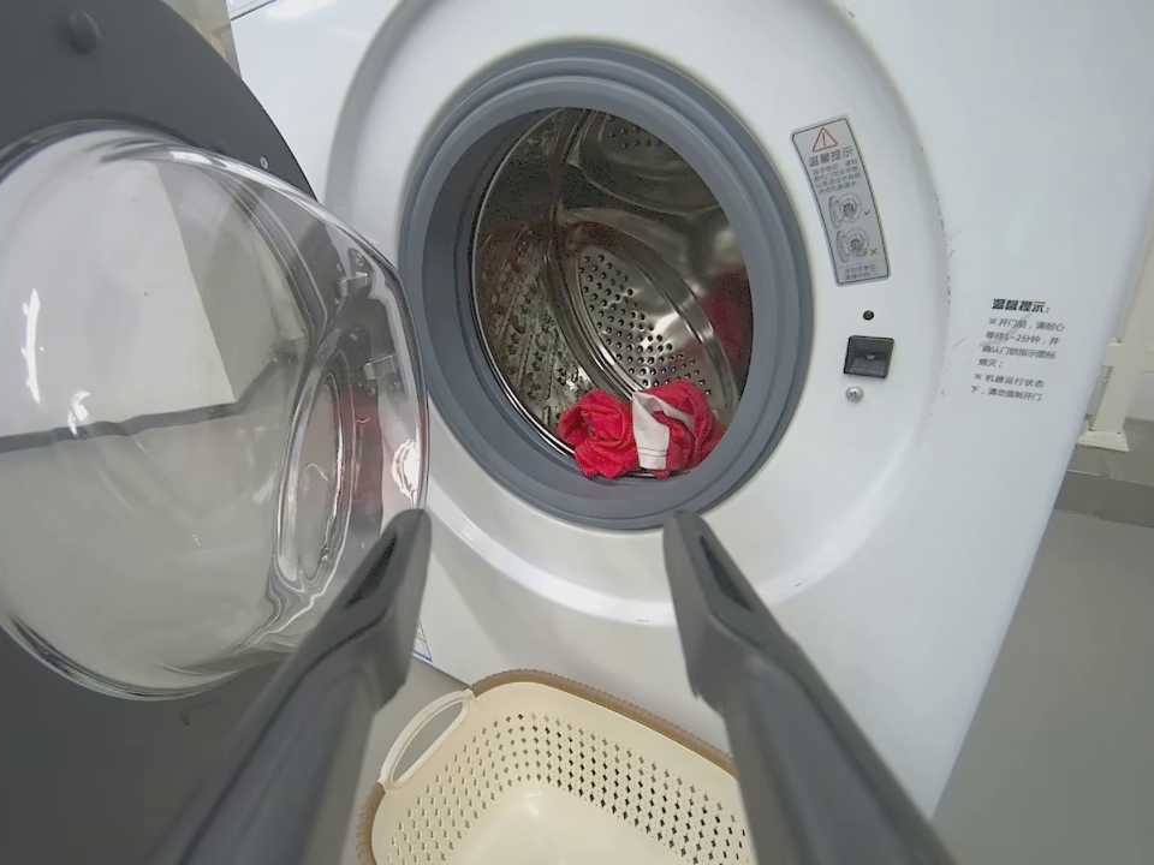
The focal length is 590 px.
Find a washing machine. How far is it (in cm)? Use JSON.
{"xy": [873, 163], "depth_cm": 28.9}
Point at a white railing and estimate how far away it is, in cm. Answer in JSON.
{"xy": [1135, 358], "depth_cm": 93.0}
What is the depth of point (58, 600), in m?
0.242
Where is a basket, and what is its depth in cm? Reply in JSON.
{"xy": [558, 779], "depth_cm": 62.5}
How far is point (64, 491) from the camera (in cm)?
23.5
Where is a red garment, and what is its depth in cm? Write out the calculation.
Location: (595, 422)
Opposite edges: (590, 393), (601, 475)
Apparent size = sqrt((601 - 590)**2 + (475 - 393)**2) = 83 px
Actual size ~ 8.1 cm
Distance from the camera = focal length * actual size / apparent size = 590 * 8.1 / 83 = 57.6 cm
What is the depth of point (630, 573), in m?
0.512
